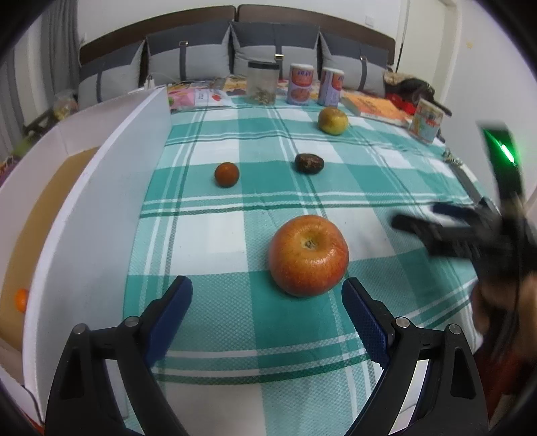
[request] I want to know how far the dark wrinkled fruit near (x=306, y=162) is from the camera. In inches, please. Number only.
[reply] 10.6
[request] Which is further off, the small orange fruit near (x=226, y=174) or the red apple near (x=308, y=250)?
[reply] small orange fruit
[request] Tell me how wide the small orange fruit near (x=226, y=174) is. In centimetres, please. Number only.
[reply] 3.1
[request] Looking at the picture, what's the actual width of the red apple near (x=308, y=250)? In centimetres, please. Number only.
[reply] 6.2
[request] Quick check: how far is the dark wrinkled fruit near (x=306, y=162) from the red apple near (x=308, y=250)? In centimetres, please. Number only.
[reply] 16.3
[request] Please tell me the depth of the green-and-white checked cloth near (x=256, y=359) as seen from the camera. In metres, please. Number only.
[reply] 0.134
